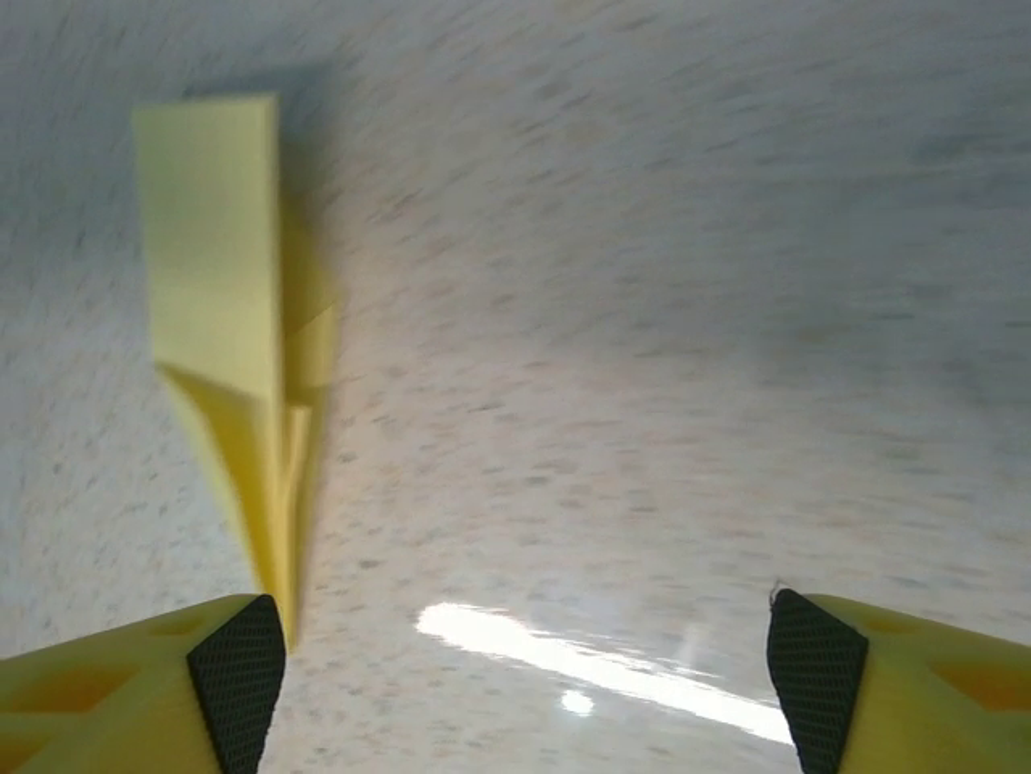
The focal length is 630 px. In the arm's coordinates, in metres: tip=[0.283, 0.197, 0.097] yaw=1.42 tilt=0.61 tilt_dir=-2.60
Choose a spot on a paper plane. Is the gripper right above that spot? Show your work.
Paper plane: at (226, 323)
Spot straight below the gripper: (657, 518)
Offset right in the picture: about -0.152 m
Offset up in the picture: about 0.062 m
Picture right, in the arm's axes = (cos(yaw), sin(yaw)) = (cos(1.42), sin(1.42)) = (0.150, 0.989)
Picture up, in the arm's axes = (-sin(yaw), cos(yaw)) = (-0.989, 0.150)
Move = offset right * picture right + offset up * picture up = -0.152 * (0.150, 0.989) + 0.062 * (-0.989, 0.150) = (-0.084, -0.141) m
Goal = tip + move = (0.283, 0.197) + (-0.084, -0.141) = (0.199, 0.056) m
Distance to move = sqrt((-0.084)^2 + (-0.141)^2) = 0.164 m
Lined up (within 0.02 m)? 0.164 >= 0.02, so no
